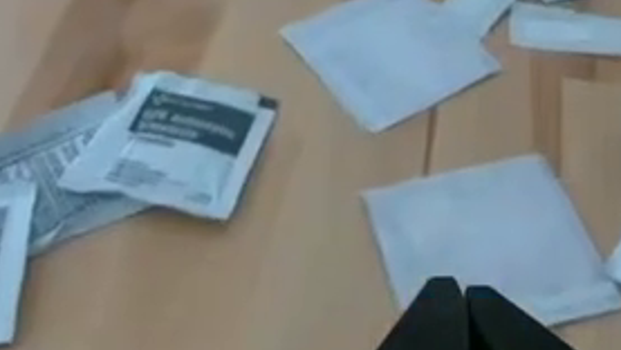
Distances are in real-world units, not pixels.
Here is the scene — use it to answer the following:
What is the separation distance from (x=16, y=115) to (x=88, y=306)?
0.270ft

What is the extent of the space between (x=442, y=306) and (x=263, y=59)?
7.40 inches

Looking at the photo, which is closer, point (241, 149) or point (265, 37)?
point (241, 149)

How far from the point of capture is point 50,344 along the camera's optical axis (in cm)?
20.4

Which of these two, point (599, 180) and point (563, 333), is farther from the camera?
point (599, 180)

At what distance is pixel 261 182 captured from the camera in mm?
235

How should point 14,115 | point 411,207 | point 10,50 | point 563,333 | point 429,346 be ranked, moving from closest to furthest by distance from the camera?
point 429,346
point 563,333
point 411,207
point 14,115
point 10,50

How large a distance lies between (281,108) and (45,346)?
10.5cm

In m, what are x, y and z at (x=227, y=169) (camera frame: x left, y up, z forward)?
(0.025, 0.002, 0.236)

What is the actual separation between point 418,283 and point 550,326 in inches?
1.56

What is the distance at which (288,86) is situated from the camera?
0.262 meters

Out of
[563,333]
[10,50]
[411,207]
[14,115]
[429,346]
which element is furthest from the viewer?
[10,50]

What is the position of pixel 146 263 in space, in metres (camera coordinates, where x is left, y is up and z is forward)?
(0.047, -0.026, 0.219)

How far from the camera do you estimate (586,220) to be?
0.719ft

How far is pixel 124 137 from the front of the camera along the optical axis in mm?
242

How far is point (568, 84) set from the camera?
0.256 m

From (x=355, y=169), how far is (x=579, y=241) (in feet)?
0.244

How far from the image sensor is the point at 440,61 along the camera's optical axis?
0.266 meters

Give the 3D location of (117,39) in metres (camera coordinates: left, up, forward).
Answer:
(0.070, 0.050, 0.280)

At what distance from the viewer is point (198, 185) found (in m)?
0.231

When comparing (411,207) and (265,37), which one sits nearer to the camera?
(411,207)

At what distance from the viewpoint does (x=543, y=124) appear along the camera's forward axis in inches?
9.64

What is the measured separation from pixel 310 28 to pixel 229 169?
0.074 metres
